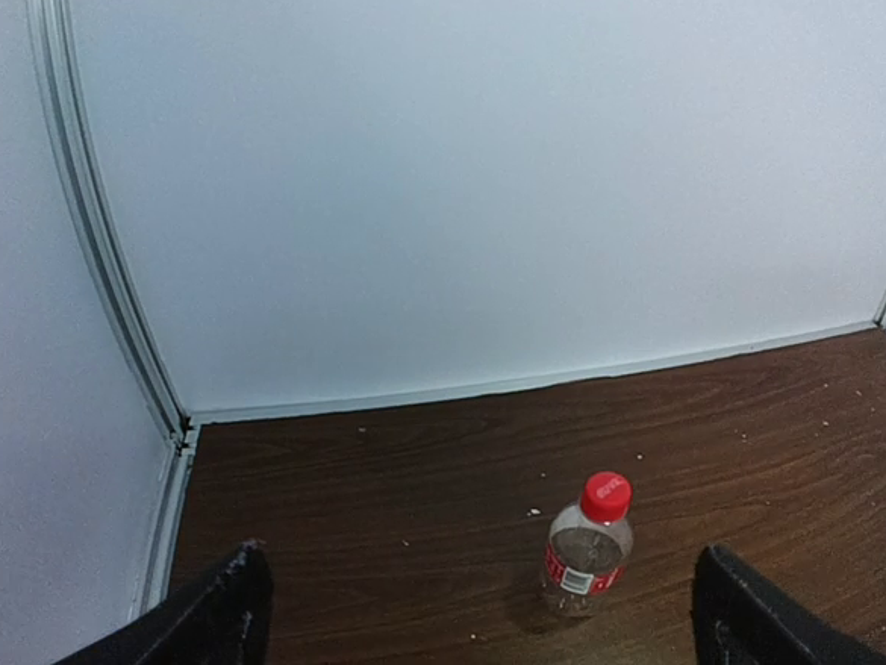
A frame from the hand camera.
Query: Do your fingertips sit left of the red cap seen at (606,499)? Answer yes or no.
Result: yes
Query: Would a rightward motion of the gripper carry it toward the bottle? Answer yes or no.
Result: yes
